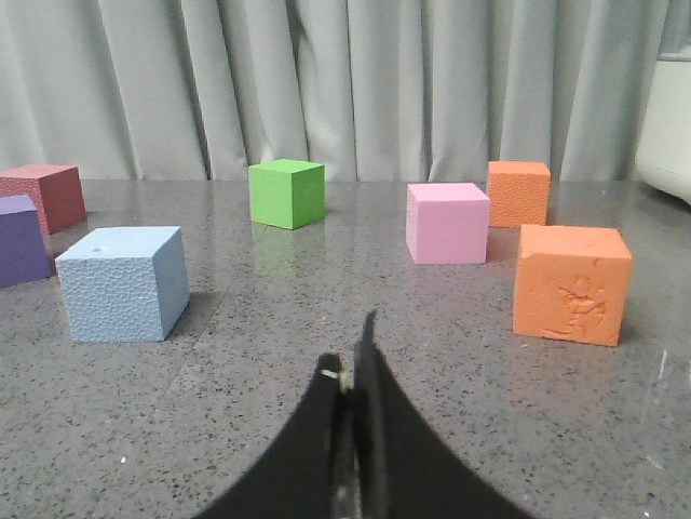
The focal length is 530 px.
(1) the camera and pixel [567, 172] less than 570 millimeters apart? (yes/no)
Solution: No
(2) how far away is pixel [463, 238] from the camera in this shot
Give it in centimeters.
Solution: 46 centimeters, roughly.
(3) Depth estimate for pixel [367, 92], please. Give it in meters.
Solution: 0.73 meters or so.
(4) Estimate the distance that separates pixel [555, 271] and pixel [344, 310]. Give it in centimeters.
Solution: Estimated: 14 centimeters.
